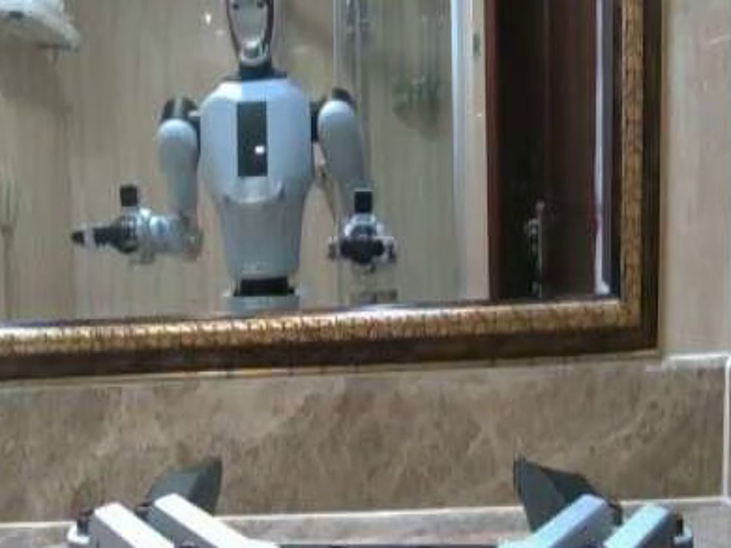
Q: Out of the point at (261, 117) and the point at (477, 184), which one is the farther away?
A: The point at (477, 184)
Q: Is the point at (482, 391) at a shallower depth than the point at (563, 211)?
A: Yep
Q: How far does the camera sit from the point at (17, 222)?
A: 2.54 m
